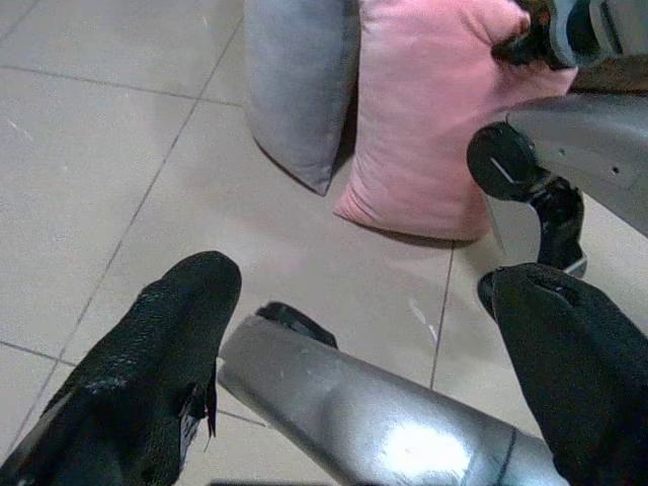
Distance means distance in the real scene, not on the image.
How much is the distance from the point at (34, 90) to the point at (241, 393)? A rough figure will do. 37 inches
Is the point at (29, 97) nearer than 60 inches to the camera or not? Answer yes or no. yes
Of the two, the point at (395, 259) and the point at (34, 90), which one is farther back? the point at (34, 90)
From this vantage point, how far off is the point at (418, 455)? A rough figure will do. 7 inches
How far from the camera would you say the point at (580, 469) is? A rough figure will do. 3 inches
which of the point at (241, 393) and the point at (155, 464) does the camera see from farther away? the point at (241, 393)
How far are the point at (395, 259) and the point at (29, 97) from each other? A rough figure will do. 34 inches
